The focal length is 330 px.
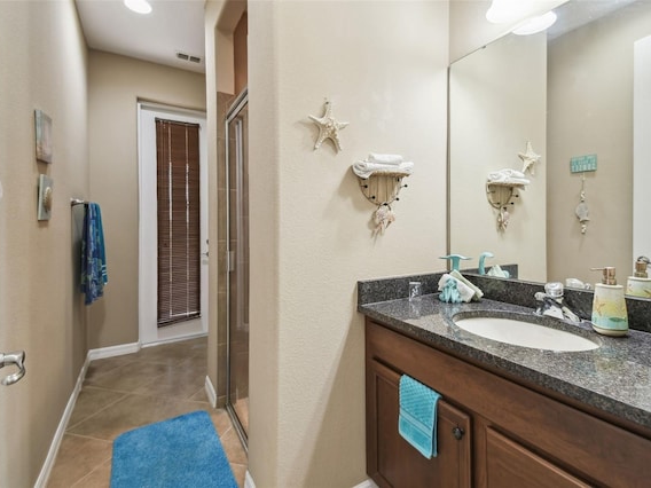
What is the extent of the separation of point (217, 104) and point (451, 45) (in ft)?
5.18

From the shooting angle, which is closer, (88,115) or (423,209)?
(423,209)

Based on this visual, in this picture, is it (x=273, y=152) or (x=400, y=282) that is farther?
(x=400, y=282)

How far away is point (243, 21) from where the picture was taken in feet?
7.97

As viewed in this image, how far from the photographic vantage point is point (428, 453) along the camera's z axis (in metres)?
1.11

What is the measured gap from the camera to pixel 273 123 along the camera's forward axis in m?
1.29

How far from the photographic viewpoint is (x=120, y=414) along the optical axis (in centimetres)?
237

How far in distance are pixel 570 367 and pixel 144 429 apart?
2.38m

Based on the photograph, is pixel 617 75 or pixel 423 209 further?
pixel 423 209

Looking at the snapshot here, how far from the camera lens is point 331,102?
1.38 metres

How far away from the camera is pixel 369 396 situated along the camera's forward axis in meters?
1.47

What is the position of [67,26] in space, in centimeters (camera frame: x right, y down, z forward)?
(-174, -147, 233)

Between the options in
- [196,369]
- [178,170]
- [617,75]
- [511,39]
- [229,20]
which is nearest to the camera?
[617,75]

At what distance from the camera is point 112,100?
3.38 meters

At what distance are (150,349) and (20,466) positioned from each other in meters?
2.29

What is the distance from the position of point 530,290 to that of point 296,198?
107cm

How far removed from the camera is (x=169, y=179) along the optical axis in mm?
3731

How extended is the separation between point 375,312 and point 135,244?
3.12 meters

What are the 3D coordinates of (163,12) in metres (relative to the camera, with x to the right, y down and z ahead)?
(-1.25, -1.81, 2.65)

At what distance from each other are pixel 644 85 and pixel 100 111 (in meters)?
4.02

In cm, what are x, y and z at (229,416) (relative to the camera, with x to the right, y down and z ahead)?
(-65, 118, 230)

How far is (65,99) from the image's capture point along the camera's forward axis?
7.50 feet

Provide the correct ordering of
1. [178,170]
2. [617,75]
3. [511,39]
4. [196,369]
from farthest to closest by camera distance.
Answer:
[178,170], [196,369], [511,39], [617,75]
